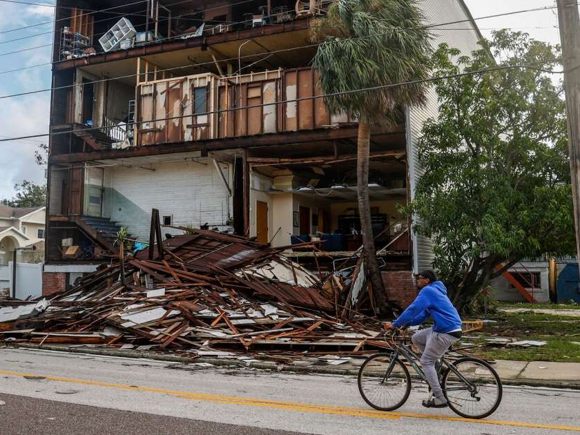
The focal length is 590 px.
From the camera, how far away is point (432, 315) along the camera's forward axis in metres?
7.06

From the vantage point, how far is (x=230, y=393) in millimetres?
8310

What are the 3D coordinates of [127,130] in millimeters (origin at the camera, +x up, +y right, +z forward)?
(4233, -7945, 28738)

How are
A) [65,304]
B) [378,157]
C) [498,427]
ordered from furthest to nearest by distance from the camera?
[378,157], [65,304], [498,427]

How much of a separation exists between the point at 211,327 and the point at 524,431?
29.6 feet

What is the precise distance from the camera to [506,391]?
8926mm

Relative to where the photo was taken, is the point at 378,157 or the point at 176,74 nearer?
the point at 378,157

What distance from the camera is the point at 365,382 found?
7402mm

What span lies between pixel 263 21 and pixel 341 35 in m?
7.24

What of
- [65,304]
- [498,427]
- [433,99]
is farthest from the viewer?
[433,99]

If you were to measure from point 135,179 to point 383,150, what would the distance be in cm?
1226

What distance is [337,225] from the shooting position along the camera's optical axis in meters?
30.7

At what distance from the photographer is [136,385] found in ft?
29.2

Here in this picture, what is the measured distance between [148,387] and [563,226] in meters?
12.3

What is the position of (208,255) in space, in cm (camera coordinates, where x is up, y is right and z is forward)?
(-126, -271, 1965)

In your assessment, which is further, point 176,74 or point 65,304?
point 176,74

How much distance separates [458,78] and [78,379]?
582 inches

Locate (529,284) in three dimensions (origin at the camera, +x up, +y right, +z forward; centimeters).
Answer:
(-376, 1337, 3295)

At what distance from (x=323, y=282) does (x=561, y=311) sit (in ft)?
40.4

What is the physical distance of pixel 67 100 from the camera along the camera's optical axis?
95.5ft

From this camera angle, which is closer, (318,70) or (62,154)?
(318,70)

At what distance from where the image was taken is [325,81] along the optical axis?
715 inches

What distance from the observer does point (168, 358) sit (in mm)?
12116
